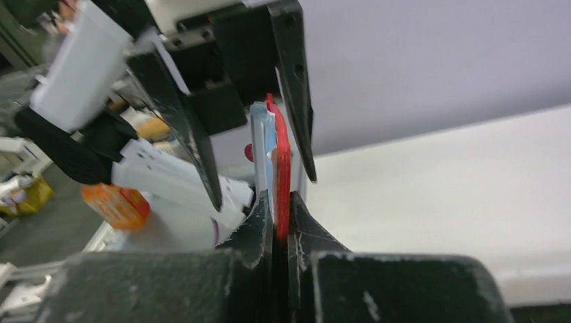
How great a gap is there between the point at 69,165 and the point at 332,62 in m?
0.50

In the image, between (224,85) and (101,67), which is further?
(101,67)

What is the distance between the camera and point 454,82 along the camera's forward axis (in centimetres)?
62.2

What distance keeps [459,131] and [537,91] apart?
6.72 inches

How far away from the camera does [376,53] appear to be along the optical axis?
603 mm

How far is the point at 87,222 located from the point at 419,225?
8.629 feet

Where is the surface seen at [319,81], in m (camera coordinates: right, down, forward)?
(0.076, -0.177, 0.655)

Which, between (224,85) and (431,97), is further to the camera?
(431,97)

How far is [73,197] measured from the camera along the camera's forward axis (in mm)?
2790

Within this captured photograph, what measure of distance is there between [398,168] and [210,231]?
0.43m

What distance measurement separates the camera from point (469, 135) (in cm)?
62.0

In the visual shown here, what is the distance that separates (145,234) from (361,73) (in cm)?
63.3

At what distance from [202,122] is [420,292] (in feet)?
0.76

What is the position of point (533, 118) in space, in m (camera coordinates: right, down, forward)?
(0.503, -0.088, 0.597)

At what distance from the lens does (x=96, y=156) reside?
38.3 centimetres

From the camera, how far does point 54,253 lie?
85.82 inches

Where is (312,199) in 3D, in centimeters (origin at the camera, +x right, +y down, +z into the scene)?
(5.8, 8.1, 62.9)

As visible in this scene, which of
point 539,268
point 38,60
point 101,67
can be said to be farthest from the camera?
point 38,60

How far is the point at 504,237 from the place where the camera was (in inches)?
17.27

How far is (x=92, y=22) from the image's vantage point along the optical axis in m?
0.28

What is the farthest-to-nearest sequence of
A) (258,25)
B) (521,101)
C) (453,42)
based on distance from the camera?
1. (521,101)
2. (453,42)
3. (258,25)

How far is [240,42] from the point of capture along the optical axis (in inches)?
8.09

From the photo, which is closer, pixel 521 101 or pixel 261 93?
pixel 261 93
